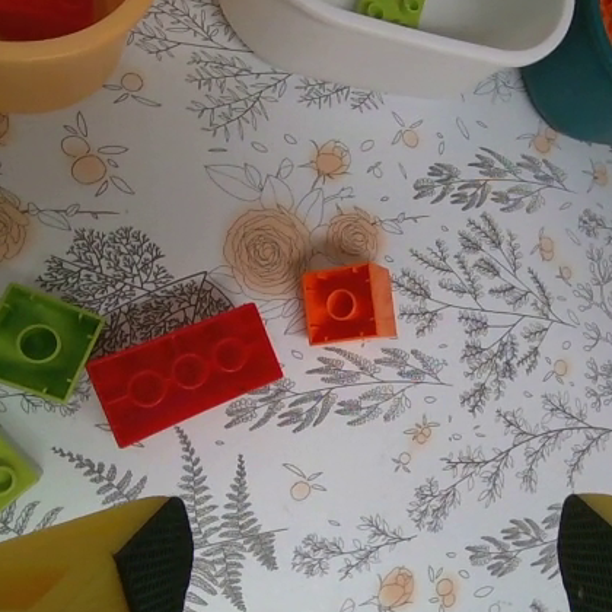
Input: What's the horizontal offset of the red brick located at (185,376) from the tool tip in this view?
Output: Close to 7 centimeters to the left.
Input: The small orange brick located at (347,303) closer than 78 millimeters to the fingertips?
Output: nope
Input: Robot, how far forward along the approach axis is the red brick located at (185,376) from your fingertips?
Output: Close to 11 centimeters.
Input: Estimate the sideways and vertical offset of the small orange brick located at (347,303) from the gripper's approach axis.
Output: You'd move 1 centimeter to the left and 3 centimeters down.
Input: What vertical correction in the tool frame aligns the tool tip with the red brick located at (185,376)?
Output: For the arm to point straight at the red brick located at (185,376), its up/down shift in the gripper's frame is 4 centimeters down.
